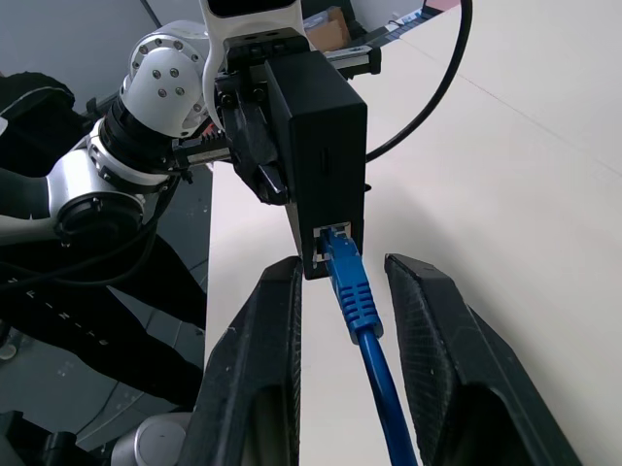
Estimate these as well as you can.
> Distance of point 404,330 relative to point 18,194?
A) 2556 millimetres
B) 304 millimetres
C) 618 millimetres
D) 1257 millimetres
B
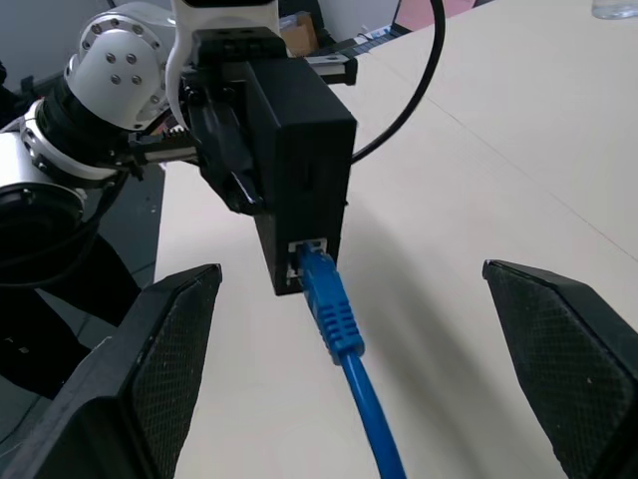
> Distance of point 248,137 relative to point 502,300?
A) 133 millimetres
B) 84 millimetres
B
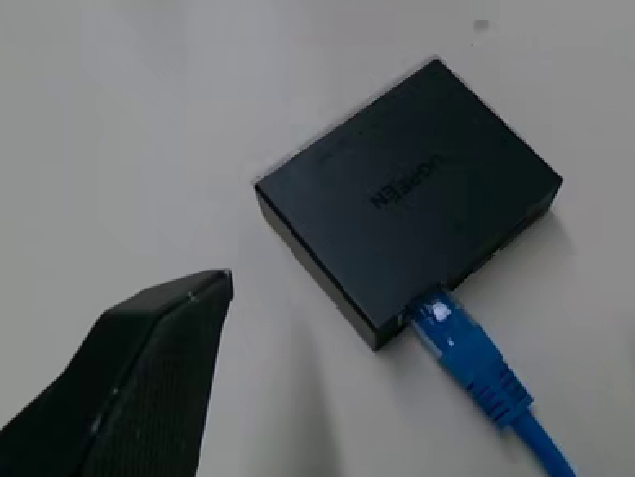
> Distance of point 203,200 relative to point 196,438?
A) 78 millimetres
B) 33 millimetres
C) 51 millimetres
A
